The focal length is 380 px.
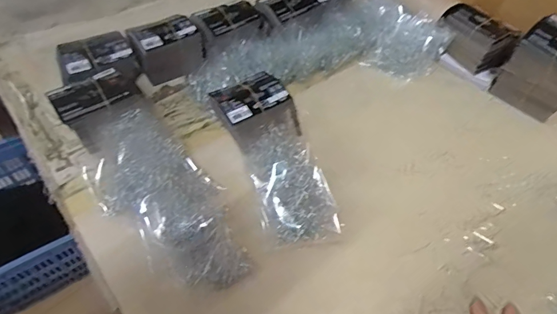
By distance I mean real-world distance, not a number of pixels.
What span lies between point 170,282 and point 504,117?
0.578 metres

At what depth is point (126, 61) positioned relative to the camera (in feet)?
1.909

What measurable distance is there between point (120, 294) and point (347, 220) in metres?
0.283

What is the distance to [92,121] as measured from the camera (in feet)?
1.645

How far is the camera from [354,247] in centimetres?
47.3

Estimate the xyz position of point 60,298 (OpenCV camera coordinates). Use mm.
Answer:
(-612, 398, 1072)

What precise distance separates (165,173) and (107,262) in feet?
0.403

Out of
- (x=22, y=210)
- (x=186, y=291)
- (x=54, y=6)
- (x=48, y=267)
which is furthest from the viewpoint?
(x=22, y=210)

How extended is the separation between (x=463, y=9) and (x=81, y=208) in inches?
27.40

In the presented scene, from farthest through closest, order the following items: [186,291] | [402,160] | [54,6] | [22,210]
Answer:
[22,210]
[54,6]
[402,160]
[186,291]

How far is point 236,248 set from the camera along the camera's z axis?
45.4cm

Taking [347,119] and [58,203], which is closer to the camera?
[58,203]

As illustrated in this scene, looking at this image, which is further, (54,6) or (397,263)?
(54,6)

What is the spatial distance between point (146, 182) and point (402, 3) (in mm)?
566

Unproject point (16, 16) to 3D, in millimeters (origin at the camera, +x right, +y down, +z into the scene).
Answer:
(-505, -270, 736)

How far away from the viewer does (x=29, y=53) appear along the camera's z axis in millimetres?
648

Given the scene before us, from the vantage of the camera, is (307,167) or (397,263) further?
(307,167)

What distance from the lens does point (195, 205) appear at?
18.70 inches

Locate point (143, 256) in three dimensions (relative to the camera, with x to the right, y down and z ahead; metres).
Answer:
(-0.157, 0.116, 0.444)

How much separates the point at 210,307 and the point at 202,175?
16.6cm

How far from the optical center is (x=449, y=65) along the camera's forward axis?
68.7cm

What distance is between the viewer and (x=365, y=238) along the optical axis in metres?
0.482

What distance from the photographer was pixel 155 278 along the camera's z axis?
17.00 inches
